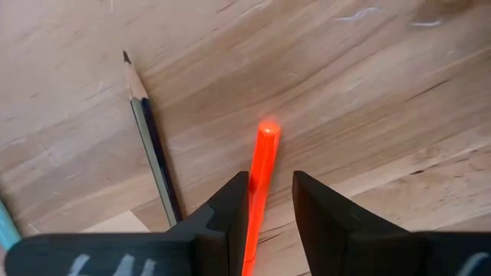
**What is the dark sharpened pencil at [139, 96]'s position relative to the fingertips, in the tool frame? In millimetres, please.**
54 left / 37 up / 0 forward

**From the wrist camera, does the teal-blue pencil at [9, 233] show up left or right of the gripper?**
left

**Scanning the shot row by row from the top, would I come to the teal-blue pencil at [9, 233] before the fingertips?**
no

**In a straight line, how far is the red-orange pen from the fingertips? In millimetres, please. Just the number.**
23

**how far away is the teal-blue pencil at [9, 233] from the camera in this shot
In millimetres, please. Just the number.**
127

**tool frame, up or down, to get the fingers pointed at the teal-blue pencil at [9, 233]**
down

